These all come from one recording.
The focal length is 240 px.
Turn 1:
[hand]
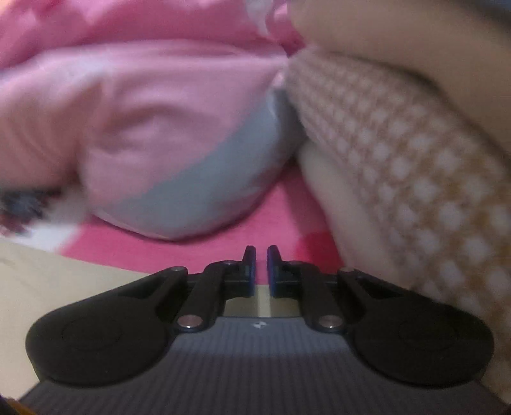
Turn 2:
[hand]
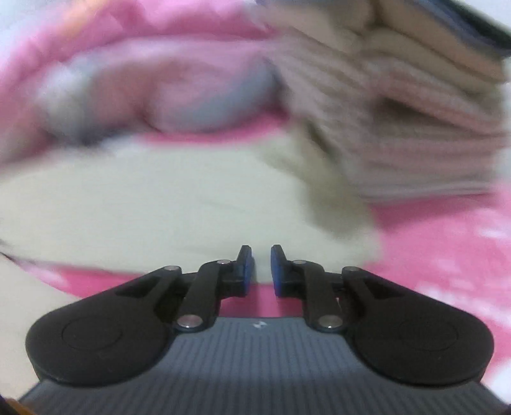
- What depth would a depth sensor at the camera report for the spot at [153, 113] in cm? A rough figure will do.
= 26
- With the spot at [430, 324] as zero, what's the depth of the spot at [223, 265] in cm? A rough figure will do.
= 5
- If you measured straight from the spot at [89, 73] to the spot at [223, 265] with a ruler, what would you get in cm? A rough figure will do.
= 35
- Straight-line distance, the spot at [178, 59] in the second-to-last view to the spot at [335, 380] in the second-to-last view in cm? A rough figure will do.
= 20
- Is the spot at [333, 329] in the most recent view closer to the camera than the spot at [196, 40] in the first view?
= Yep.
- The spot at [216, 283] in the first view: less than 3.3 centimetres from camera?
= Nope.
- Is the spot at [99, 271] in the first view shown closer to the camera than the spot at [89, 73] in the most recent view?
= Yep.
